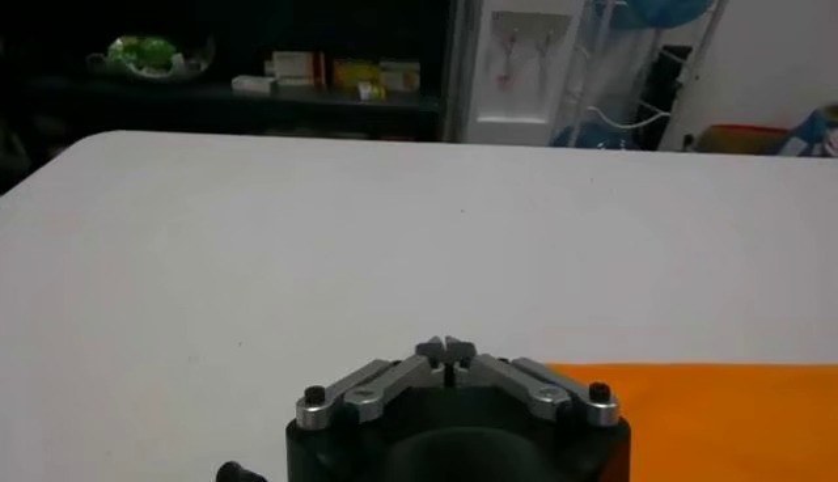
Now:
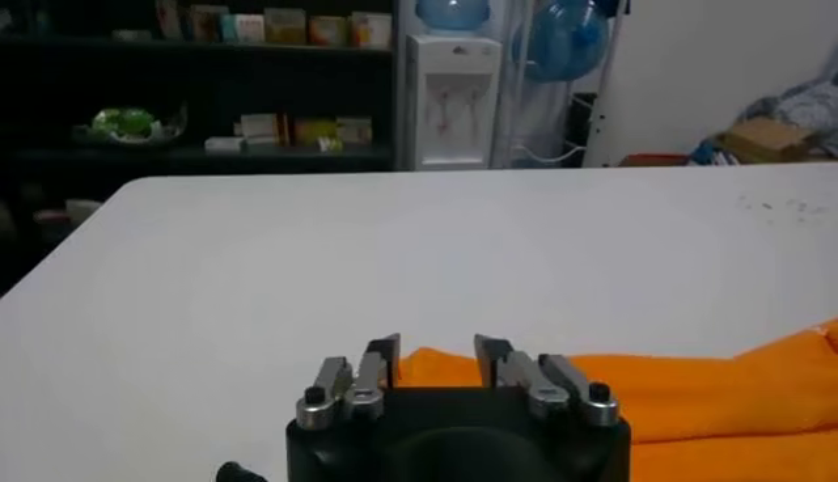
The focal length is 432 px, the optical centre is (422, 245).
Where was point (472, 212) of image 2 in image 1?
[597, 225]
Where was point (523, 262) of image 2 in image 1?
[713, 343]
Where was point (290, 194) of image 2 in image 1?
[313, 172]
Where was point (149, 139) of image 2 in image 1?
[170, 74]
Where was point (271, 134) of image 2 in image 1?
[306, 75]
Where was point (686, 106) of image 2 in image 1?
[800, 69]
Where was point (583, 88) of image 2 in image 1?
[675, 40]
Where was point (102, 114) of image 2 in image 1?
[119, 42]
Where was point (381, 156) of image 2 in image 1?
[428, 109]
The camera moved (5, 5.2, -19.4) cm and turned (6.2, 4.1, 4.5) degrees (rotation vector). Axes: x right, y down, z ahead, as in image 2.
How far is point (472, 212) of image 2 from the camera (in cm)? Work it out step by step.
In image 1: (597, 225)
Lens distortion: small
Without the rotation = (597, 225) rotated by (-6.2, -4.1, -4.5) degrees = (562, 260)
Disparity in x = 562 - 472 = 90 px
Pixels from centre = 562 - 422 = 140 px
Depth = (focal length · move right - pixels from centre · move ahead) / disparity = (432 · 5 - 140 · (-19.4)) / 90 = (2160 - (-2716)) / 90 = 4876 / 90 = 54.2 cm
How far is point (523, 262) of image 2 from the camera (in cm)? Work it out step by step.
In image 1: (713, 343)
Lens distortion: small
Without the rotation = (713, 343) rotated by (-6.2, -4.1, -4.5) degrees = (686, 366)
Disparity in x = 686 - 523 = 163 px
Pixels from centre = 686 - 422 = 264 px
Depth = (focal length · move right - pixels from centre · move ahead) / disparity = (432 · 5 - 264 · (-19.4)) / 163 = (2160 - (-5121.6)) / 163 = 7281.6 / 163 = 44.7 cm
